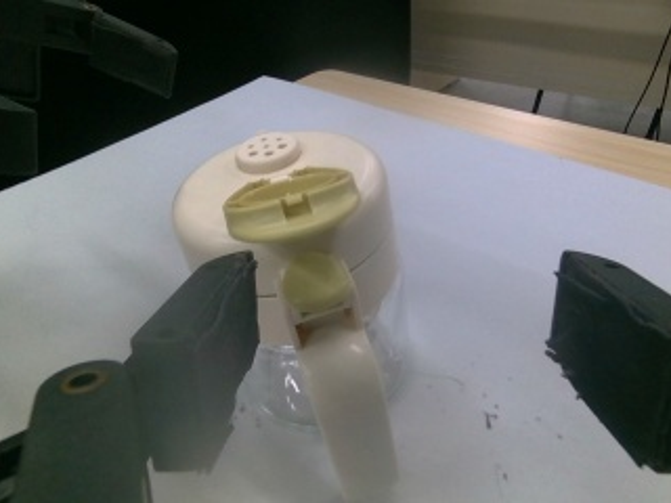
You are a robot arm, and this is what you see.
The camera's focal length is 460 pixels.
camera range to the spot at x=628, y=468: 0.174 m
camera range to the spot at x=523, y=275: 0.262 m
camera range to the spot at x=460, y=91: 2.042 m
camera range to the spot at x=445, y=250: 0.290 m
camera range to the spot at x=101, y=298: 0.307 m
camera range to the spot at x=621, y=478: 0.171 m
